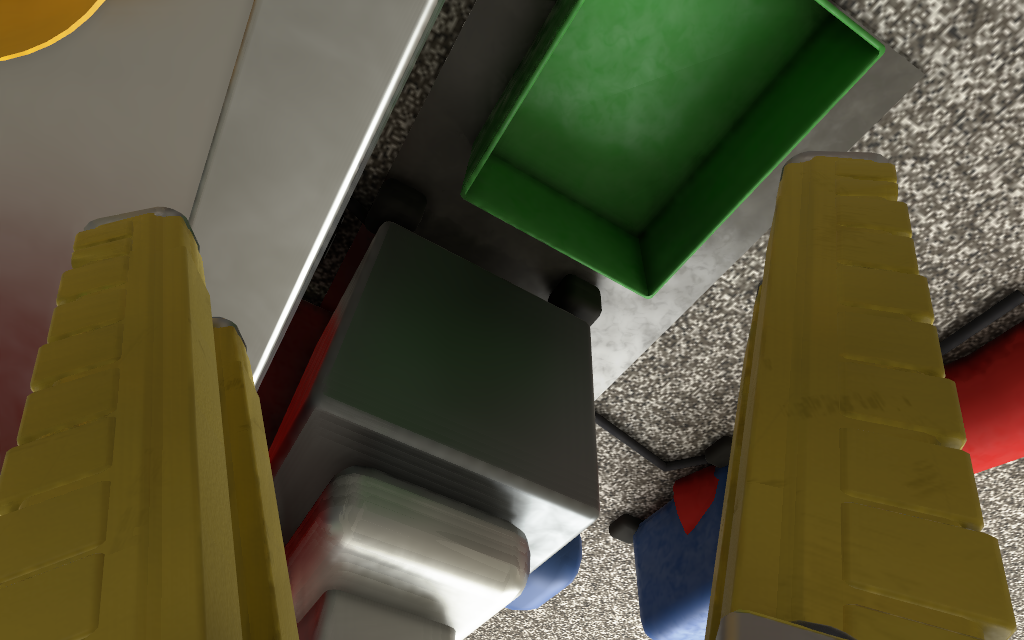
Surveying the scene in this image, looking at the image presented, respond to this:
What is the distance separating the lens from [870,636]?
5.6 cm

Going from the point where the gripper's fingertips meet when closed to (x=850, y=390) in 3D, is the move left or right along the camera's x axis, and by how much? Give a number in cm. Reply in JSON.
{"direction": "right", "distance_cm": 4.7}

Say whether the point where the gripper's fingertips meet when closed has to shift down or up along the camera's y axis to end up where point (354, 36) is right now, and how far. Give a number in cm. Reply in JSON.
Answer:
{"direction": "up", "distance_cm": 11.2}

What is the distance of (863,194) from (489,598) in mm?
935

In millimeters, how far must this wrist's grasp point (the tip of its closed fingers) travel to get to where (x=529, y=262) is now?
1311

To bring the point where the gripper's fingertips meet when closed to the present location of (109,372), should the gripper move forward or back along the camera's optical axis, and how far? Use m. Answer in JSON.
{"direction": "back", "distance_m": 0.055}

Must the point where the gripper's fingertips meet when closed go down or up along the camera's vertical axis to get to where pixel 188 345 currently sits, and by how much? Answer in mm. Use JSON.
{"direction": "down", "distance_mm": 17}

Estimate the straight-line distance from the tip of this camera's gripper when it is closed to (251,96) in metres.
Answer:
0.216

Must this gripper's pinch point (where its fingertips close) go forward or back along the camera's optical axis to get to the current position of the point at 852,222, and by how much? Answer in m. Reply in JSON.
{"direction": "back", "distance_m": 0.040}

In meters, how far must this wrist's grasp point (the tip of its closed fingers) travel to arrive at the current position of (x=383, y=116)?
0.191

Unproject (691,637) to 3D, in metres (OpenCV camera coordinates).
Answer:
(0.494, 0.874, 1.754)

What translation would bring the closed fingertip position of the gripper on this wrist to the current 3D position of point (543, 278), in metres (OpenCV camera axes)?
(0.078, -0.083, 1.330)

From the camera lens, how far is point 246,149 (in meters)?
0.319

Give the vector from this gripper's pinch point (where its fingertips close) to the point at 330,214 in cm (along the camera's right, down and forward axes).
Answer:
(-9.2, -4.3, 19.4)

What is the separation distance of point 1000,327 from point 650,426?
859mm

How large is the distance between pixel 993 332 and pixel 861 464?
1808 mm

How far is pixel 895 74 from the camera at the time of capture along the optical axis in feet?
3.759

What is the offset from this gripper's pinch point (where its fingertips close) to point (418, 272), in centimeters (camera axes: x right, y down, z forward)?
(-17.0, -7.6, 104.4)

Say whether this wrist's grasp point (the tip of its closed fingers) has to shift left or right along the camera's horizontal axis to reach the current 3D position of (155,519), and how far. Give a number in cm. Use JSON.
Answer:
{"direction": "left", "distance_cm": 3.6}

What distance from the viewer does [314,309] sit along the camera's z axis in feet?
5.079
